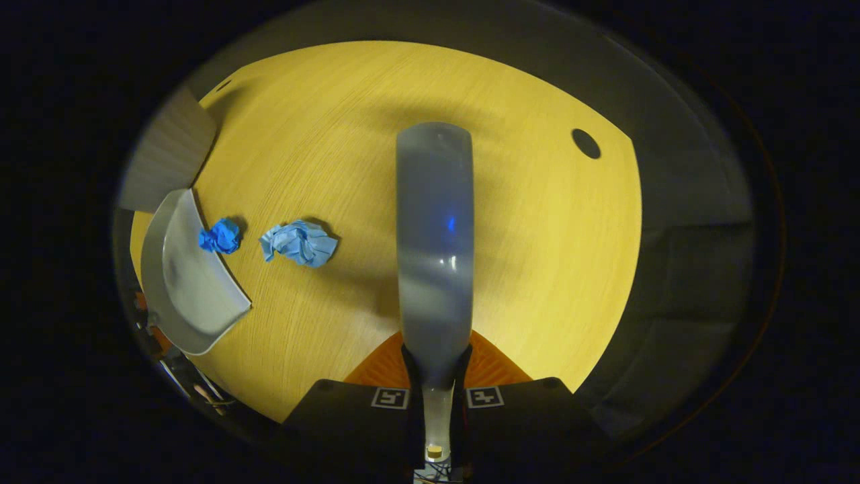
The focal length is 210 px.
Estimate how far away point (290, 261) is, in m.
0.155
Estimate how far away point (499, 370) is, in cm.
8.2
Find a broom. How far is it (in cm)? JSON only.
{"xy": [433, 235], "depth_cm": 8.8}
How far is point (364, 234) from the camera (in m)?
0.165
